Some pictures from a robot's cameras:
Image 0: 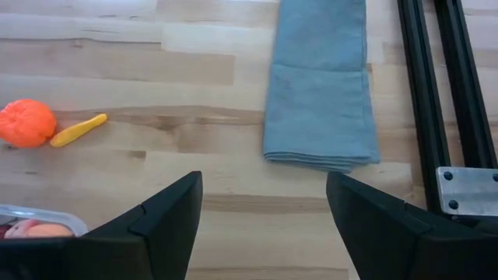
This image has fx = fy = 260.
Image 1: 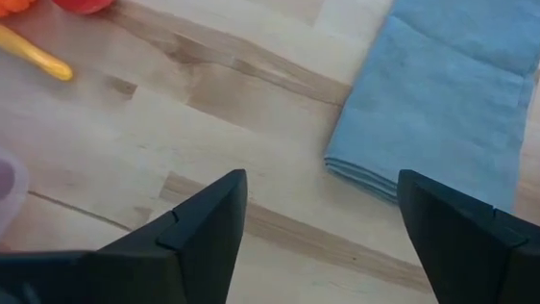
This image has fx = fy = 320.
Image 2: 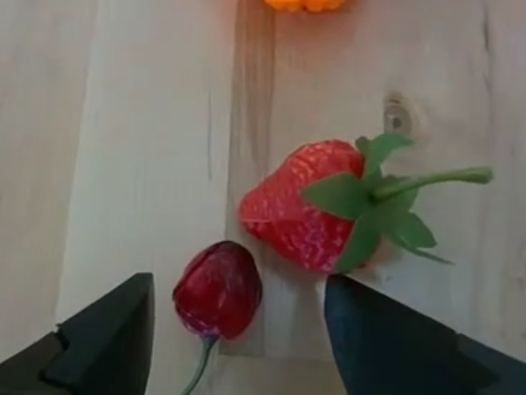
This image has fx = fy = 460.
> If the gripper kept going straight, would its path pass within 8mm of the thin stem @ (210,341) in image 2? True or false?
False.
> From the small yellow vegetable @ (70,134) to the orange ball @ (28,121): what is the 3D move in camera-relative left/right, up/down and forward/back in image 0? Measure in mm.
25mm to the left, 13mm up, 26mm back.
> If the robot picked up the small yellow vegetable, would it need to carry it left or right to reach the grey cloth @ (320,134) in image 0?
Right.
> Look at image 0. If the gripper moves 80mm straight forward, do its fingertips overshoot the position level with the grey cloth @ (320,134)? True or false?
False.
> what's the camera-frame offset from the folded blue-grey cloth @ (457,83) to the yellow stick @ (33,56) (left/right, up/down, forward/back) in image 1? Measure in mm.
284mm to the left, 12mm up, 34mm back.
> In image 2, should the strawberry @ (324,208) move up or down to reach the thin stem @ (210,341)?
Down.
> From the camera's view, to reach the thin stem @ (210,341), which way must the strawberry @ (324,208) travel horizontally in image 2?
Left.
